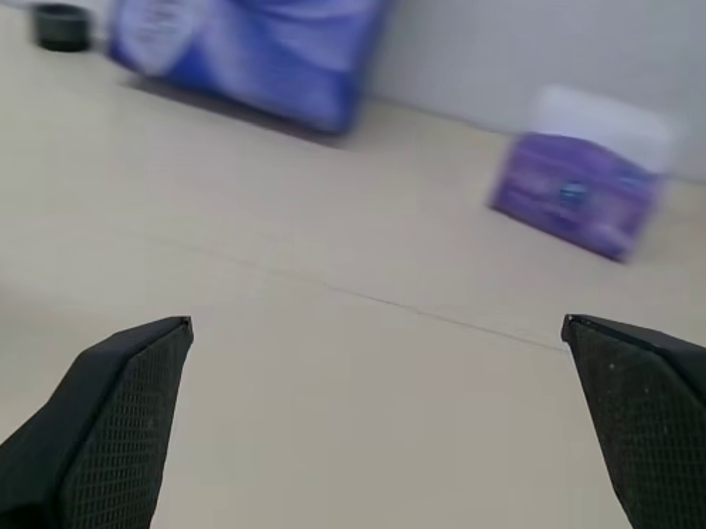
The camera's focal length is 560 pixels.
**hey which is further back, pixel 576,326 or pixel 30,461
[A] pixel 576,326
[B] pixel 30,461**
[A] pixel 576,326

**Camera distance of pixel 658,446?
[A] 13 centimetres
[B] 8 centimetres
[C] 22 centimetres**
[B] 8 centimetres

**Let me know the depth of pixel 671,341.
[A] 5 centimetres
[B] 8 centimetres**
[B] 8 centimetres

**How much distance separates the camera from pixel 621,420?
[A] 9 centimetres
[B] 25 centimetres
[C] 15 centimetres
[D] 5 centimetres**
[A] 9 centimetres

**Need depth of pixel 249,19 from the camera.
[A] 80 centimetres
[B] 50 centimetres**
[B] 50 centimetres

